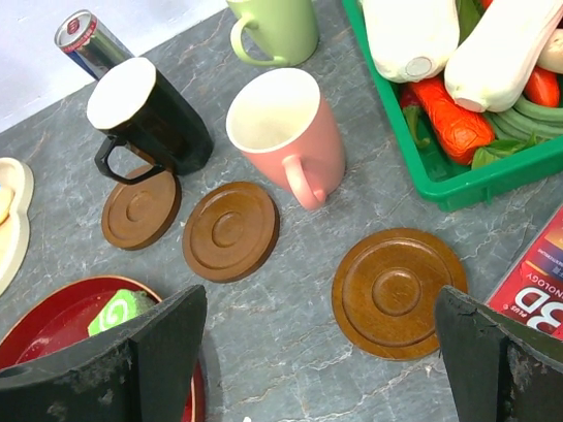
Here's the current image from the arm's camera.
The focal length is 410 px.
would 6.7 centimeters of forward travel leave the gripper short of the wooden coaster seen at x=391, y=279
Yes.

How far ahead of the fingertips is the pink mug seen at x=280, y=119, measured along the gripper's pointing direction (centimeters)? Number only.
23.6

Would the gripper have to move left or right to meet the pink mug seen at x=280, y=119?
left

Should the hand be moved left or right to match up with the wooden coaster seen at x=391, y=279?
right

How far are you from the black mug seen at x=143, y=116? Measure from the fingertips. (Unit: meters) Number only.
0.316

